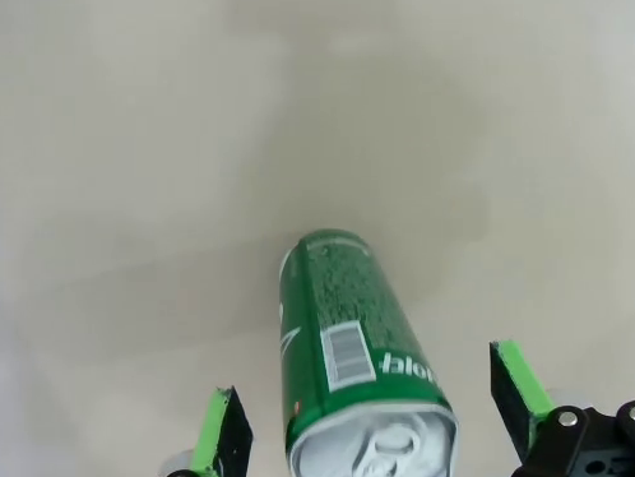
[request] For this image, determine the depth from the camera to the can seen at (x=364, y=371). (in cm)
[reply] 12.3 cm
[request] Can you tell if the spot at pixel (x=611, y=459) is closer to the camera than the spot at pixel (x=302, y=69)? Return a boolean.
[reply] true
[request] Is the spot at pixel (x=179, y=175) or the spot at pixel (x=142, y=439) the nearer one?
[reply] the spot at pixel (x=179, y=175)
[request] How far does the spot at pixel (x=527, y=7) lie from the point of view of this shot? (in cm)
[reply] 20.2 cm
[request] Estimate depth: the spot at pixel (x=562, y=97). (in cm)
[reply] 22.0 cm
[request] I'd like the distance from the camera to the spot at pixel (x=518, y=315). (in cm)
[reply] 26.9 cm
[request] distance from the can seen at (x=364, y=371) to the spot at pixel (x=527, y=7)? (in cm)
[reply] 20.1 cm
